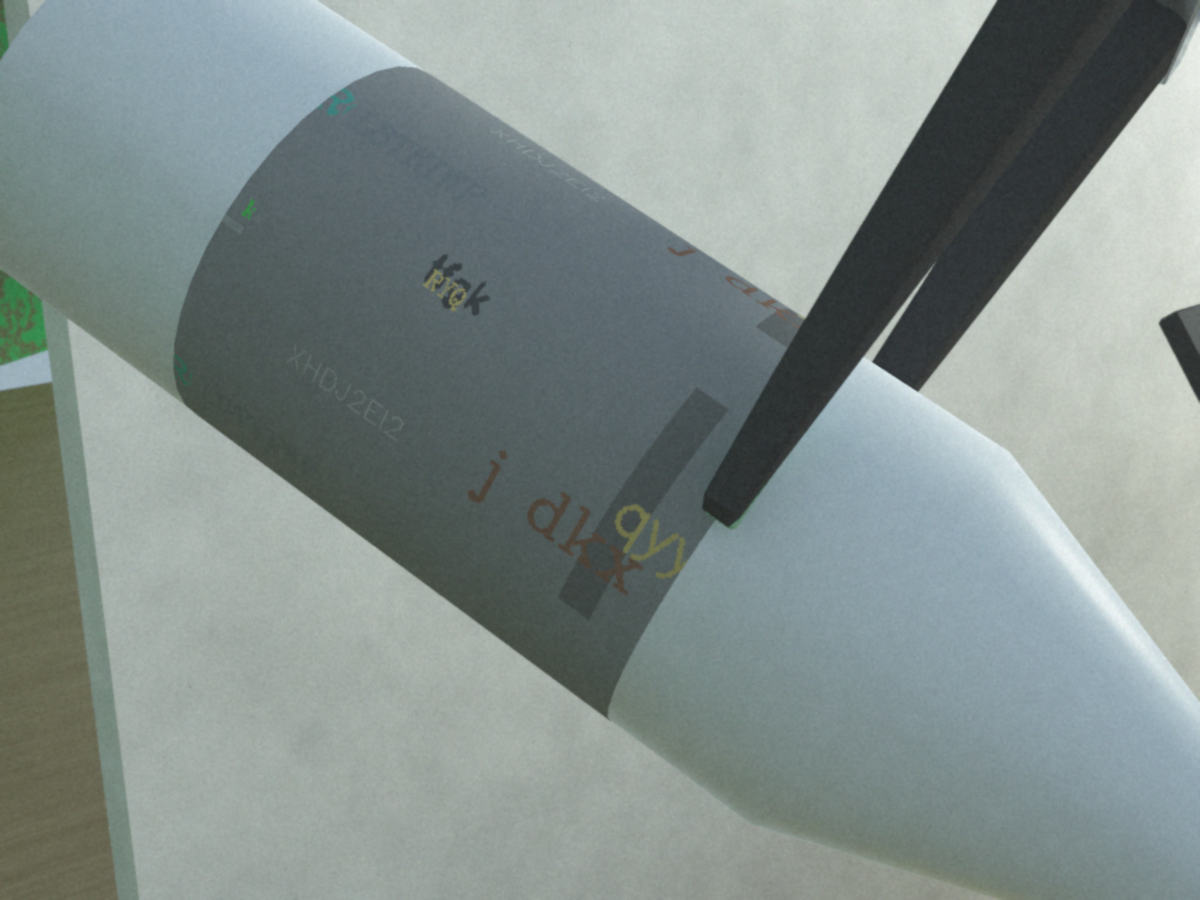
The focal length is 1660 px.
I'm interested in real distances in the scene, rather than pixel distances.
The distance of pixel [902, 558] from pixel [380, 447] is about 6.7 centimeters.
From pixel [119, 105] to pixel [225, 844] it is 35.9 centimeters.
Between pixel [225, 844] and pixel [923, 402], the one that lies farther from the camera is pixel [225, 844].
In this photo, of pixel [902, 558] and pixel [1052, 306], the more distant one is pixel [1052, 306].
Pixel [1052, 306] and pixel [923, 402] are 54.1 centimeters apart.
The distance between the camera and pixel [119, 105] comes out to 21.8 centimeters.
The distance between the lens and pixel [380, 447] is 21.1 centimeters.
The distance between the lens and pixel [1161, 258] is 77.1 centimeters.
